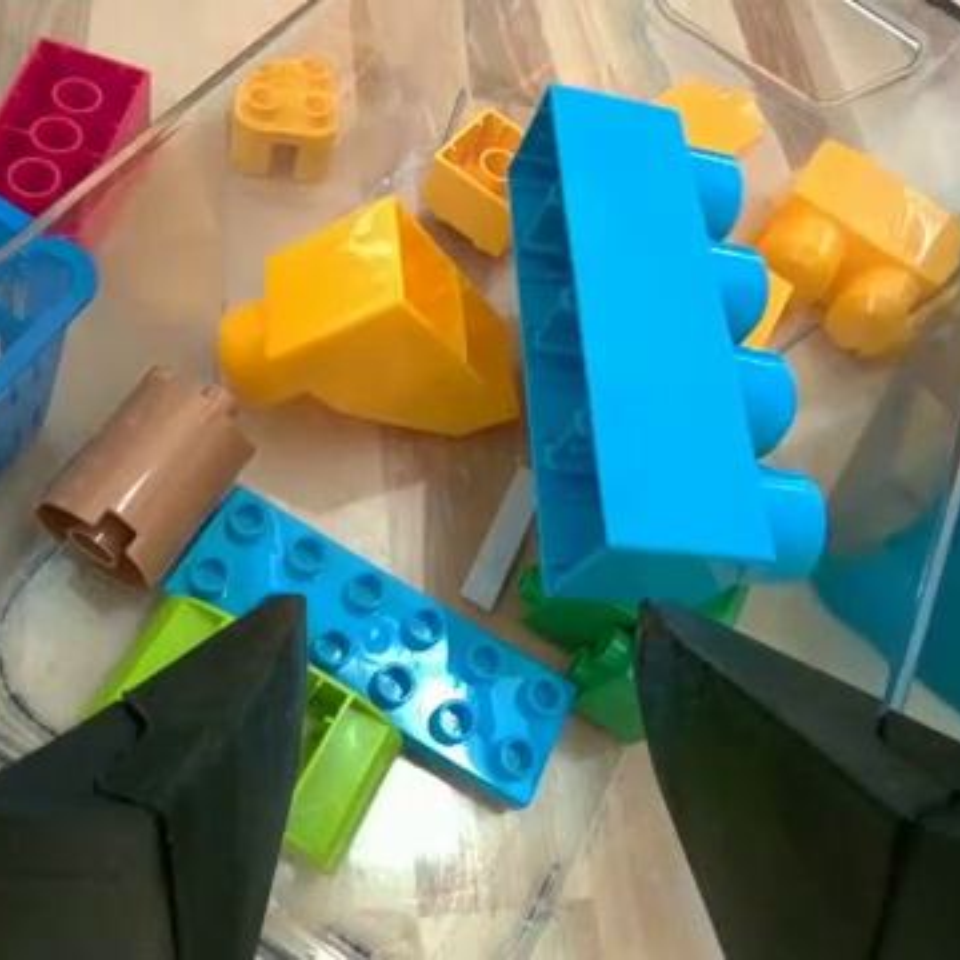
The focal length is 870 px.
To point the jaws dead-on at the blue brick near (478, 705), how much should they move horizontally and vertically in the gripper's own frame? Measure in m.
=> Right 0.009 m; down 0.063 m.
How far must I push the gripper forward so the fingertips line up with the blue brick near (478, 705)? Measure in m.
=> ~0.075 m.
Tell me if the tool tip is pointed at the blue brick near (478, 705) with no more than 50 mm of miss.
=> No.
